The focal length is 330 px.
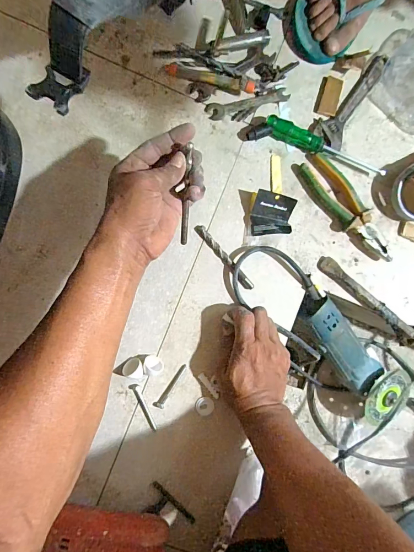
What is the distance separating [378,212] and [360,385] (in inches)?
11.14

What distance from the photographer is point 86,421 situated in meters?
0.285

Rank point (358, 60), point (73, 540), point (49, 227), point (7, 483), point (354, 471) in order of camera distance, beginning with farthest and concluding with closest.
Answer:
point (354, 471) > point (358, 60) > point (49, 227) > point (73, 540) > point (7, 483)

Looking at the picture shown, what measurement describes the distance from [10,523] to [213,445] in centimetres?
28.9

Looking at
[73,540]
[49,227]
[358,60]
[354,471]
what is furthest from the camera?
[354,471]

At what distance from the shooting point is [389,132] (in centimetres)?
53.0

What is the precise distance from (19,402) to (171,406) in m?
0.244

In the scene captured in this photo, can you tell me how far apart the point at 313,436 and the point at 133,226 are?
0.511 meters

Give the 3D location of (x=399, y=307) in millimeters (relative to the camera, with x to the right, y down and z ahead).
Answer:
(299, 49, 515)

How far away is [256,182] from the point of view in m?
0.500

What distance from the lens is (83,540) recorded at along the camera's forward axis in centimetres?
38.1

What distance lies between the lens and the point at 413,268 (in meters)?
0.519

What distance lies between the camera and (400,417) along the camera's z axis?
2.049 ft

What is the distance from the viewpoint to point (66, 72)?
12.98 inches

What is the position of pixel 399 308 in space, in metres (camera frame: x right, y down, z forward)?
(0.299, 0.050, 0.515)

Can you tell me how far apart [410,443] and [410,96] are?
0.619 metres

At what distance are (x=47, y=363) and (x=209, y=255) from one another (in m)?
0.273

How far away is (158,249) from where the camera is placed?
352 millimetres

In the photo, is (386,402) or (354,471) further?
(354,471)

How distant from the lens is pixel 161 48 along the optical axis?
50.1 centimetres

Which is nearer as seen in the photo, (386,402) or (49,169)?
(49,169)

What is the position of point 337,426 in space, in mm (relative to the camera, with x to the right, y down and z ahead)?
(237, 274, 605)

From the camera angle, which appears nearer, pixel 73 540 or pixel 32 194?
pixel 73 540
